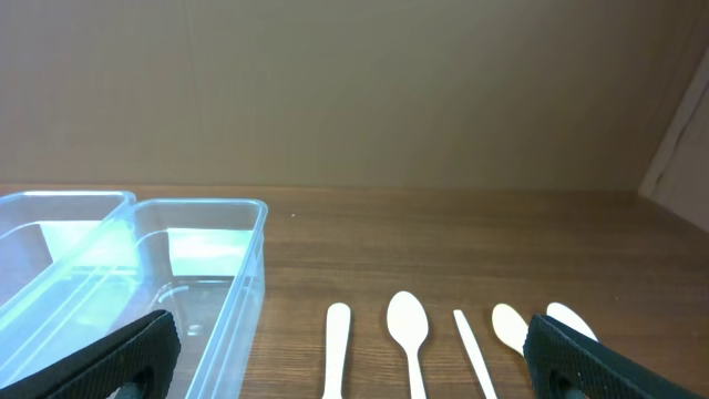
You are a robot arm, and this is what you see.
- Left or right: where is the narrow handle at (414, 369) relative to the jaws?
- Right
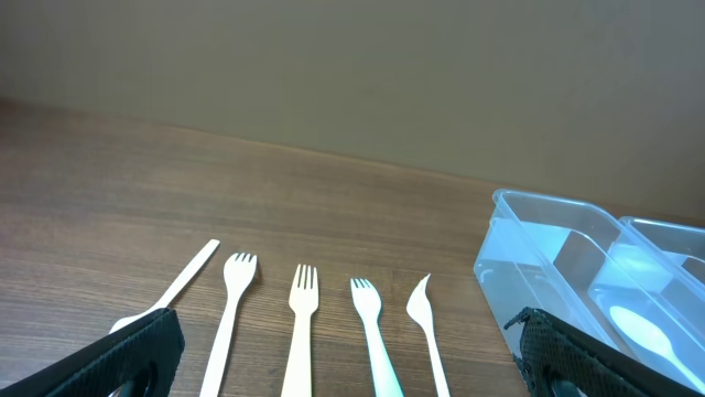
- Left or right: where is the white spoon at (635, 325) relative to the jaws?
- Right
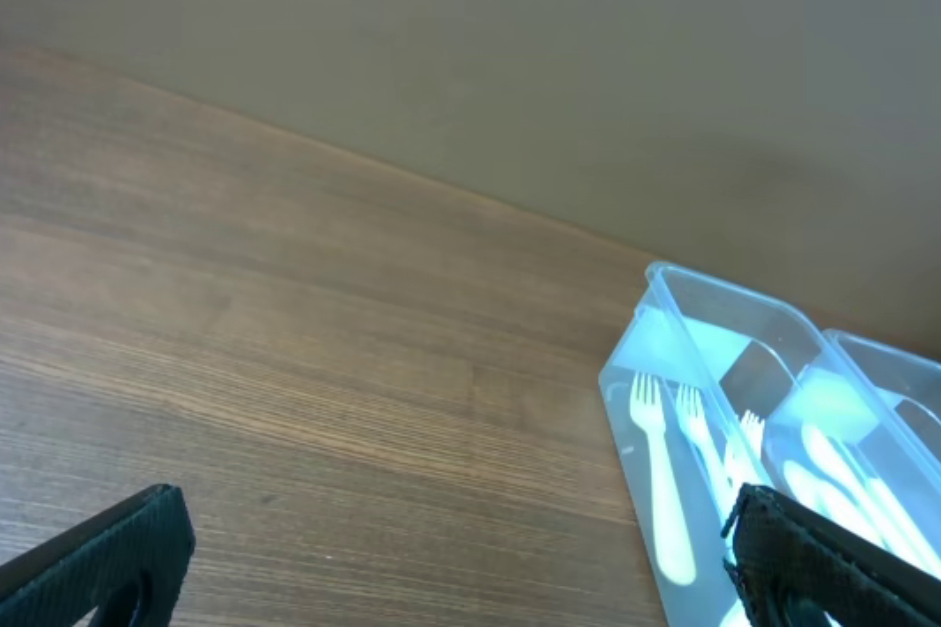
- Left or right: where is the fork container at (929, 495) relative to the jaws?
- Right
